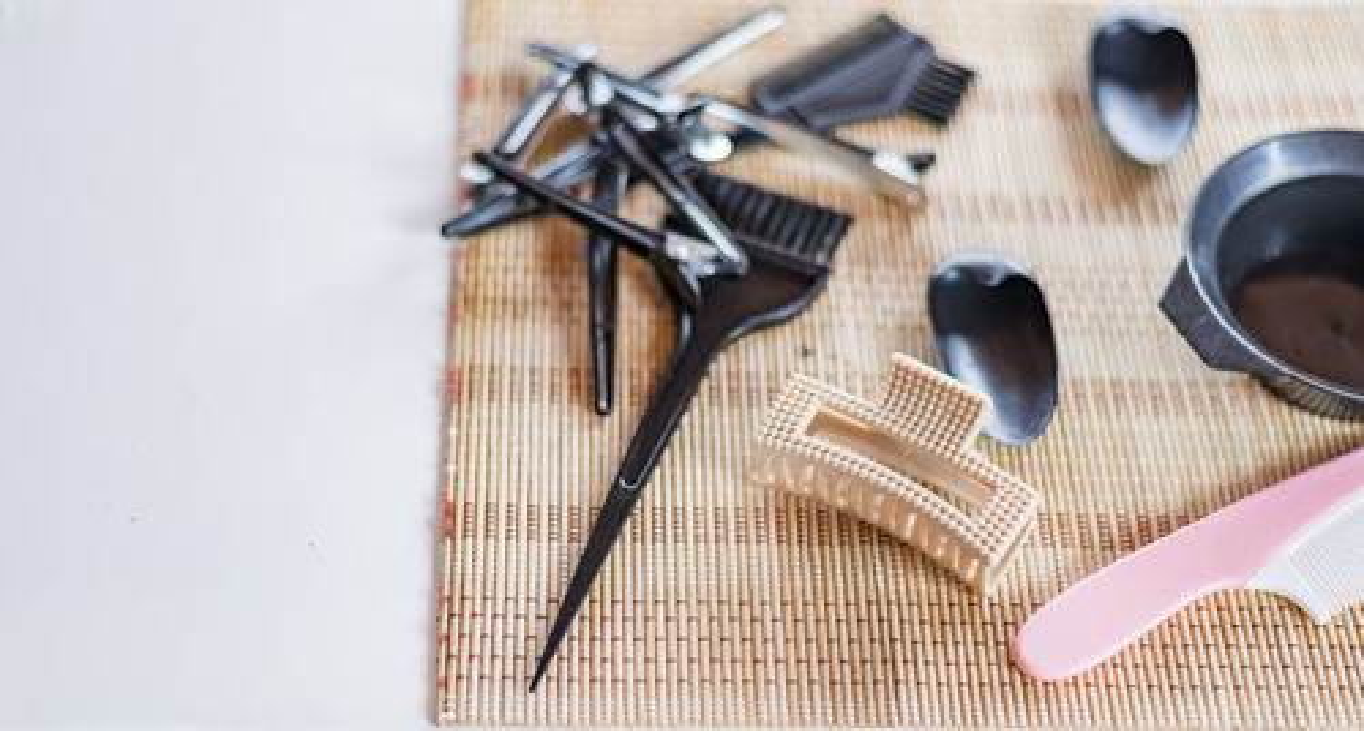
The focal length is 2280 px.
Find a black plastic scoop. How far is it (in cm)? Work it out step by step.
Position in the image: (997, 339)
Edges: (961, 255), (1035, 437)
Apparent span = sqrt((1035 - 961)^2 + (437 - 255)^2) = 196 px
Actual span ≈ 7.0 cm
Distance = focal length * actual span / apparent span = 2280 * 7.0 / 196 = 81.4 cm
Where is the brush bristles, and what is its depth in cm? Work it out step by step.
Position in the image: (776, 216)
Edges: (694, 184), (841, 241)
Apparent span = sqrt((841 - 694)^2 + (241 - 184)^2) = 158 px
Actual span ≈ 5.9 cm
Distance = focal length * actual span / apparent span = 2280 * 5.9 / 158 = 85.1 cm
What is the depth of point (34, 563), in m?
0.775
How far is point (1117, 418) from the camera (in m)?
0.809
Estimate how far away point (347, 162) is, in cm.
87.9
